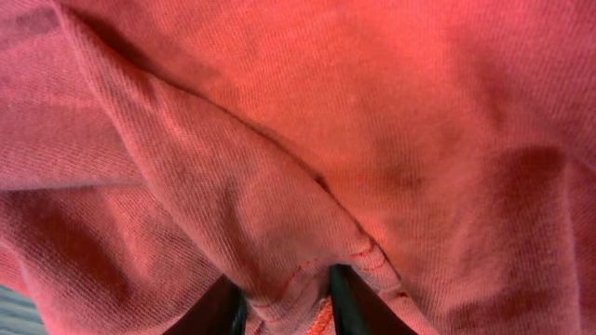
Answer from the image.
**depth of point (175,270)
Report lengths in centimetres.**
8.9 cm

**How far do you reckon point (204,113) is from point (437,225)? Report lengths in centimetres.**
7.0 cm

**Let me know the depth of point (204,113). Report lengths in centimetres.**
7.5 cm

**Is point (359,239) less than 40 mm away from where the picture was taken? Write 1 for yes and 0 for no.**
0

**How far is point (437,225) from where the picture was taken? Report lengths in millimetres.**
84 mm

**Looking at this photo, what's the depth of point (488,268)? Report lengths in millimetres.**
85 mm

